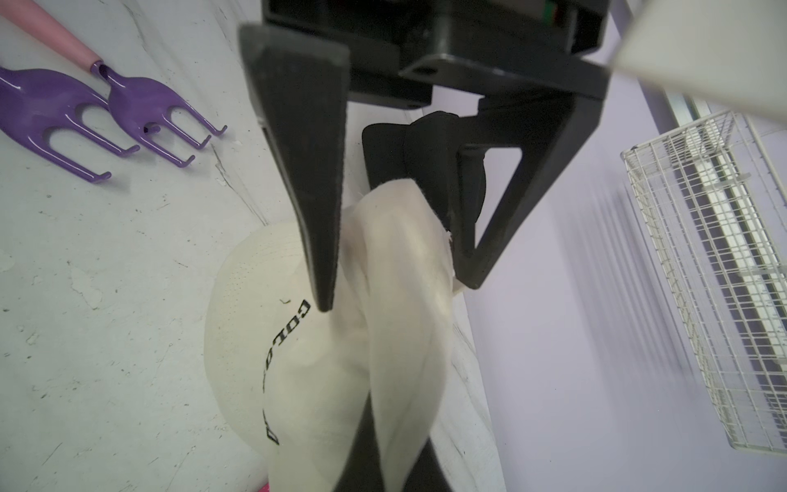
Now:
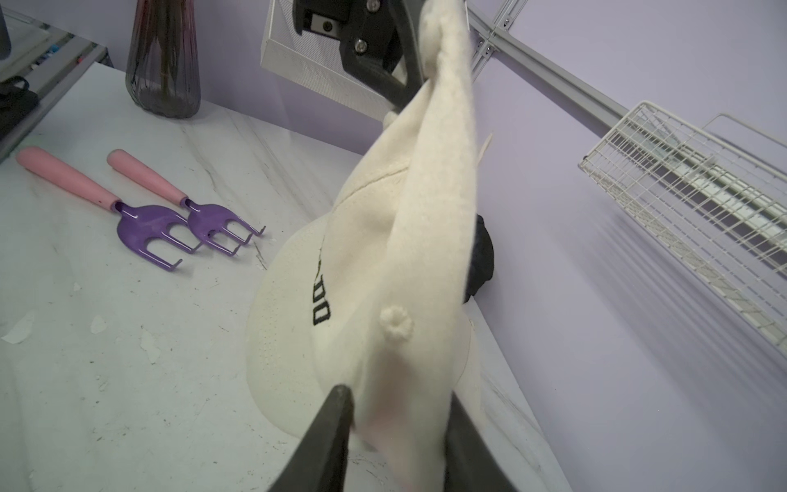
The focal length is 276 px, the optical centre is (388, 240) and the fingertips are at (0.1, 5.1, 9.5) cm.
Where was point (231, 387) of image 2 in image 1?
[196, 330]
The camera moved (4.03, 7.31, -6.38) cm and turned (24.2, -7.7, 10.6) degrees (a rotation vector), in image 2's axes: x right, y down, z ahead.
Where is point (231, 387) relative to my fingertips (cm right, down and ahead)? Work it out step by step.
Match in image 1: (196, 330)
Lens distortion: small
With the camera's turn undone = (196, 330) rotated by (-24.2, 7.7, -10.6) degrees = (235, 516)
Shift in y = 516 − 387 = 129 px
Pixels from centre = 516 − 240 = 276 px
Depth = (focal length × move down − pixels from centre × move ahead) / shift = (276 × 7.31 − 276 × (-6.38)) / 129 = (2017.56 − (-1760.88)) / 129 = 3778.44 / 129 = 29.3 cm
Right of the camera ≈ -16.7 cm
Down from the camera ≈ 14.6 cm
Offset = (right, down, depth) − fingertips = (-16.7, 14.6, 29.3) − (0.1, 5.1, 9.5) = (-16.8, 9.5, 19.8) cm
Between the fingers? no
